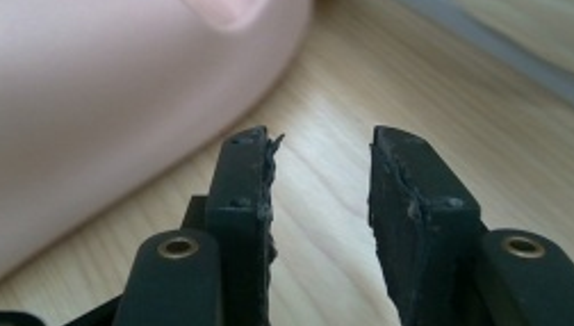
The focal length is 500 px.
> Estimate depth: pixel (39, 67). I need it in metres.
approx. 0.129 meters
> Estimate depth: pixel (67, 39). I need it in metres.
approx. 0.132 meters
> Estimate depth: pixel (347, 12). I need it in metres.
approx. 0.193 meters
